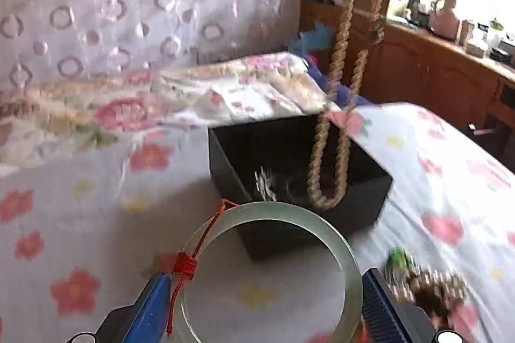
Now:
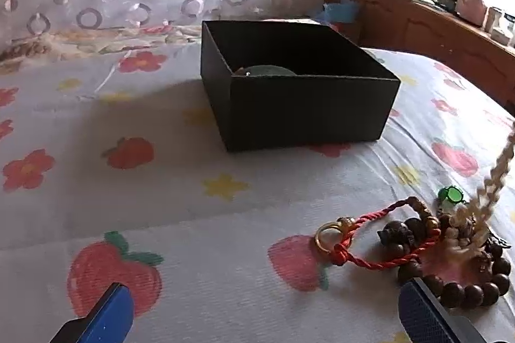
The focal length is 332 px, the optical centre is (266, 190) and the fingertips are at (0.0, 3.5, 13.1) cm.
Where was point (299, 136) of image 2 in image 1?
[309, 239]
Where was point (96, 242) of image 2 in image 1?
out of view
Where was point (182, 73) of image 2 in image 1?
[192, 170]
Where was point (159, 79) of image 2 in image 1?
[171, 180]
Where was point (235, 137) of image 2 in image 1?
[256, 248]
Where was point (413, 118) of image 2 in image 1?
[403, 189]
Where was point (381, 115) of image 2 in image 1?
[376, 207]
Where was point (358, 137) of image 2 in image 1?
[358, 225]
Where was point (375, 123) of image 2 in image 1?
[372, 214]
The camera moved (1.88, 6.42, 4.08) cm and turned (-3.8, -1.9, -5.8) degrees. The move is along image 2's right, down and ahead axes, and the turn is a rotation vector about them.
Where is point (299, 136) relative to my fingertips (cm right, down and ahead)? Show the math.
In image 1: (309, 239)
Lens distortion: small
Corrected for the turn = (309, 239) rotated by (3.8, 1.9, 5.8) degrees = (316, 222)
Parallax in y = 222 - 136 = 86 px
Pixels from centre = 222 - 190 = 32 px
Depth = (focal length × move down - pixels from centre × move ahead) / parallax = (332 × 6.42 - 32 × 4.08) / 86 = (2131.44 - 130.56) / 86 = 2000.88 / 86 = 23.3 cm
Right of the camera = (x - centre x) × depth / focal length = (299 - 266) × 23.3 / 332 = 2.3 cm
Down from the camera = (y - centre y) × depth / focal length = (136 - 190) × 23.3 / 332 = -3.8 cm
From the fingertips = (right, down, depth) - fingertips = (2.3, -3.8, 23.3) - (0.0, 3.5, 13.1) = (2.3, -7.3, 10.2) cm
Would the fingertips close on that exact spot? no
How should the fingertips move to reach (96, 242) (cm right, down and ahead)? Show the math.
In image 1: out of view, so can't triangulate
Estimated depth ≈ 15.7 cm
Right of the camera ≈ -9.0 cm
Down from the camera ≈ 2.7 cm
From the fingertips = (right, down, depth) - fingertips = (-9.0, 2.7, 15.7) - (0.0, 3.5, 13.1) = (-9.0, -0.8, 2.6) cm
Would the fingertips close on that exact spot? no
